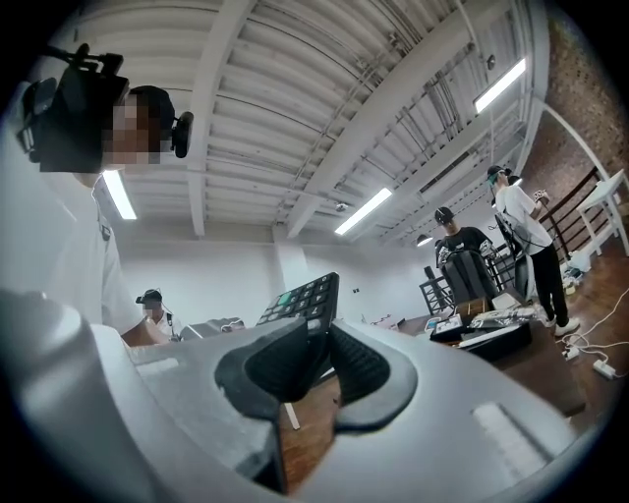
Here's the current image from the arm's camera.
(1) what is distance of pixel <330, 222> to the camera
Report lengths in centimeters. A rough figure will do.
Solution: 355 cm
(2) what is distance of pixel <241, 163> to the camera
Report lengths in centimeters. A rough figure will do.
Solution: 162 cm
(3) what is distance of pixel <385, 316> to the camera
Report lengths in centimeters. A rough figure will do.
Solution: 367 cm
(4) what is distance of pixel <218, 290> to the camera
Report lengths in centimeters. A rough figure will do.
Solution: 211 cm
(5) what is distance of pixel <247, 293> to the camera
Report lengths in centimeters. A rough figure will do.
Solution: 234 cm
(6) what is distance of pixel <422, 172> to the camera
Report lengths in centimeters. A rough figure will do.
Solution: 248 cm
